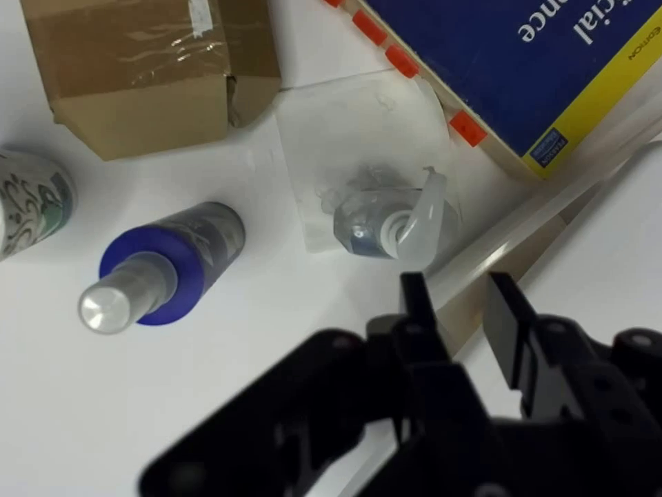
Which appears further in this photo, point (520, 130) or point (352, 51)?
point (352, 51)

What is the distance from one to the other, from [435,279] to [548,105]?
148mm

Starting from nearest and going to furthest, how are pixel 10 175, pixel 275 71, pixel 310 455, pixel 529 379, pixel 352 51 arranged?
pixel 310 455 < pixel 529 379 < pixel 10 175 < pixel 275 71 < pixel 352 51

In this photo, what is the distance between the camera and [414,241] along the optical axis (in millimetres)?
229

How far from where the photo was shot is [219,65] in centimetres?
31.1

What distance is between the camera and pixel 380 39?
0.35 metres

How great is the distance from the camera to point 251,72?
0.32 meters

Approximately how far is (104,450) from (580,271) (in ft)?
1.28

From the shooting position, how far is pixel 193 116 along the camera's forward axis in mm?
328

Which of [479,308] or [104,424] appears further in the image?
[104,424]

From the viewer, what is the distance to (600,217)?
27.4 centimetres

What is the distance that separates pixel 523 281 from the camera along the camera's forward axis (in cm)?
28.7

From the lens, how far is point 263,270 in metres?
0.40

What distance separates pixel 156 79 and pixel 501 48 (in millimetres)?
226

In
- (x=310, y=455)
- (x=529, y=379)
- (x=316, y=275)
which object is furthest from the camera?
(x=316, y=275)

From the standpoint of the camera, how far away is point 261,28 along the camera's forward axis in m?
0.33

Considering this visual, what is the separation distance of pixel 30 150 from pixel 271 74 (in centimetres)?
18.7

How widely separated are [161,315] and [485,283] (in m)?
0.20

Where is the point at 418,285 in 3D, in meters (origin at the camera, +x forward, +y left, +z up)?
(0.155, -0.027, -0.011)

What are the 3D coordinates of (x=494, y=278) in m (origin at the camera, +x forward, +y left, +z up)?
(0.160, -0.053, -0.010)

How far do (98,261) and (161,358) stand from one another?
0.09 m

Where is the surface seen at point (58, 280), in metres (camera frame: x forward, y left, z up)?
(0.400, 0.206, -0.024)

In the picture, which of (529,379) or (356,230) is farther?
(356,230)
